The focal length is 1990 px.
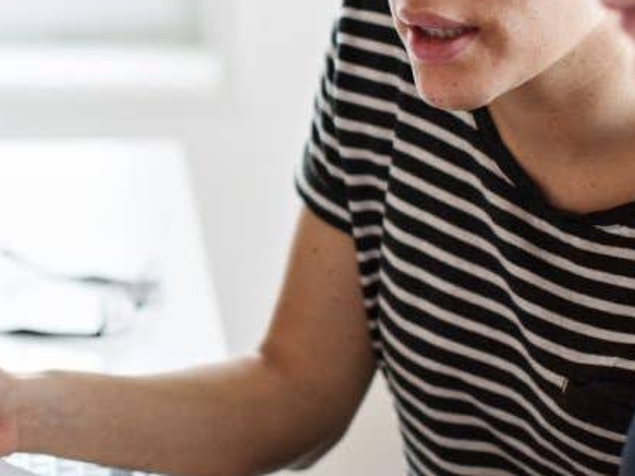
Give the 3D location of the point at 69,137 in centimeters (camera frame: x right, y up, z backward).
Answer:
(-36, 15, -288)

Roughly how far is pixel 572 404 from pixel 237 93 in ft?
4.98

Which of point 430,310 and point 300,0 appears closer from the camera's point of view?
point 430,310

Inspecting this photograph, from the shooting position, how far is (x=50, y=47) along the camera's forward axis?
3096 mm

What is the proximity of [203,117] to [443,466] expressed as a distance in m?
1.38

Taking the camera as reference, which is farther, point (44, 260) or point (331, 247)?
point (44, 260)

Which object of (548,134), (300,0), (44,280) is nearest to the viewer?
(548,134)

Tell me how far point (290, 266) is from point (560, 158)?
294 mm

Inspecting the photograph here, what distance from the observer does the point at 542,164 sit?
144cm

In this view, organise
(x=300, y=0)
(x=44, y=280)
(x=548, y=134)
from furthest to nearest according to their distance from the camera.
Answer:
1. (x=300, y=0)
2. (x=44, y=280)
3. (x=548, y=134)

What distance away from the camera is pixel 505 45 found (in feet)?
4.23

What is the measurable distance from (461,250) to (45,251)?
57 centimetres

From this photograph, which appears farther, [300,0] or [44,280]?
[300,0]

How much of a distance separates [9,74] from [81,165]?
2.27 ft

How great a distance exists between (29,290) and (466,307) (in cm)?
49

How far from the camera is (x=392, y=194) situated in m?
1.55

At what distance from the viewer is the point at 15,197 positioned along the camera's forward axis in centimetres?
213

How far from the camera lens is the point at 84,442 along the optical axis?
1.41 m

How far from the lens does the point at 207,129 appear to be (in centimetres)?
288

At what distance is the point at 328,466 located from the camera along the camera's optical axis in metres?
2.97

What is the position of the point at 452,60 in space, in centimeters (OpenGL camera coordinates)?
(9, 11, -130)

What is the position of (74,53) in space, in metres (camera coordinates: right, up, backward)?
(-0.38, 0.29, -3.05)

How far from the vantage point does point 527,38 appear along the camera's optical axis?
1292 millimetres
